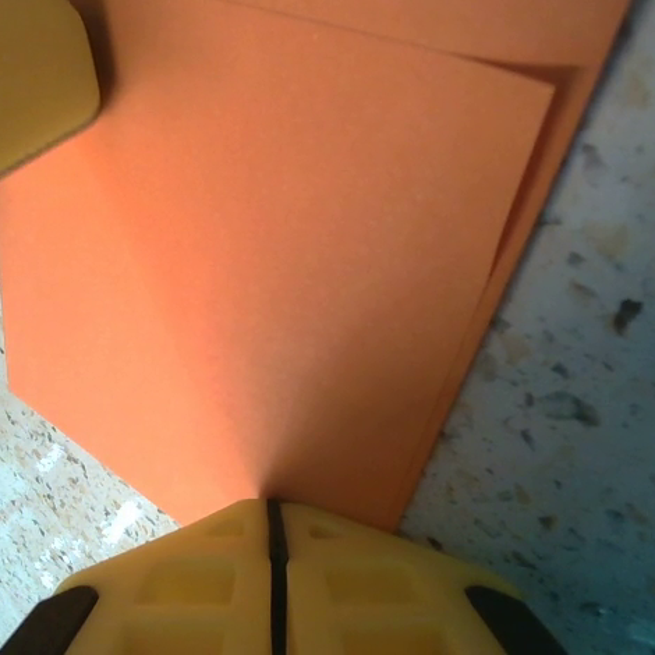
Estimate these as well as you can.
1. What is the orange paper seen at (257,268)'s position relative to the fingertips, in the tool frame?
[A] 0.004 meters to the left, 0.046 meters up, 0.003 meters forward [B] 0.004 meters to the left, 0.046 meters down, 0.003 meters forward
A
